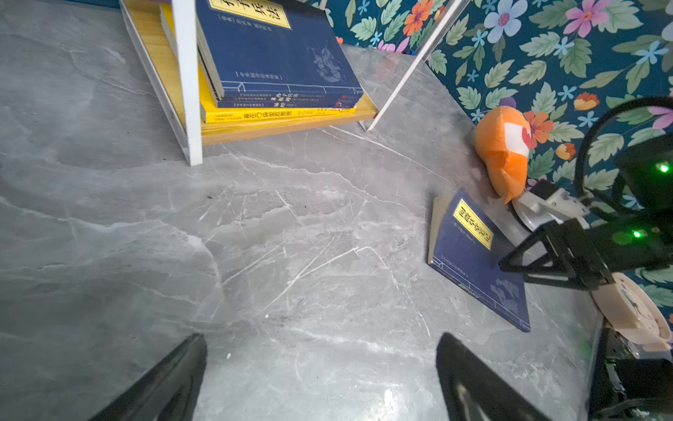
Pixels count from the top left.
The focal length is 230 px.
Query: Determine the axial distance between the fingertips and the pale yellow label at pixel [463, 214]. In millimetres, please. A rough figure will do.
Result: about 262 mm
Query: how much distance between gripper fingers and the yellow book at pixel [213, 114]
In millimetres, please. A rough figure will do.
Result: about 220 mm
Query: How far off is the navy top book at pixel [468, 243] from the hand's fingertips in millimetres? A rough figure will do.
Result: about 346 mm
